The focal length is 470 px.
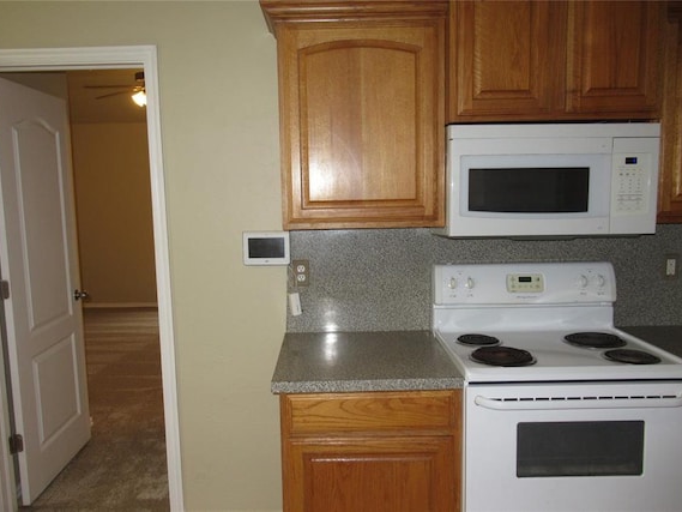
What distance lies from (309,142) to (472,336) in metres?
0.99

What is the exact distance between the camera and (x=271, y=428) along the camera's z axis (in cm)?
206

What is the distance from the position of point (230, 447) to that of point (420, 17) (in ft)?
6.22

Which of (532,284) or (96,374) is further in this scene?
(96,374)

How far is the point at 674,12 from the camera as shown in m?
1.68

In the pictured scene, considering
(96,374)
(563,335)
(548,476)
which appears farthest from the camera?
(96,374)

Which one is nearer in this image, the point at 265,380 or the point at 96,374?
the point at 265,380

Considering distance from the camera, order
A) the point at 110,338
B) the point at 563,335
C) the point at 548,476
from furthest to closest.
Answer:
the point at 110,338 → the point at 563,335 → the point at 548,476

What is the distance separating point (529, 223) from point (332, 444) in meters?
1.03

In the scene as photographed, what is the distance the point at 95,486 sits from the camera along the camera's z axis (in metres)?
2.41

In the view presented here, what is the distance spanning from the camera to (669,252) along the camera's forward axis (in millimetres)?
2073

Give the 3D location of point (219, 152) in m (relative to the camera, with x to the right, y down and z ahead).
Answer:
(-0.51, -0.43, 1.96)

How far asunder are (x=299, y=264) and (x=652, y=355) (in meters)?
1.35

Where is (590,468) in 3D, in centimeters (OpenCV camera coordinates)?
(81, 69, 155)

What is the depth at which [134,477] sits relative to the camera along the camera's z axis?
2.49 m

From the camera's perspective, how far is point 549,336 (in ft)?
6.27

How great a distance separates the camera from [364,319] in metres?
2.05

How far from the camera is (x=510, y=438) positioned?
1527 millimetres

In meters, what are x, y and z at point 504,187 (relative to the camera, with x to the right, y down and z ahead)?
(0.58, -0.24, 1.69)

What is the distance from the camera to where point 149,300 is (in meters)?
6.58

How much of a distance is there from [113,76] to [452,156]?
3874mm

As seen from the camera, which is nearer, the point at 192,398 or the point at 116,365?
the point at 192,398

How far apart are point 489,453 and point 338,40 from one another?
1.49 meters
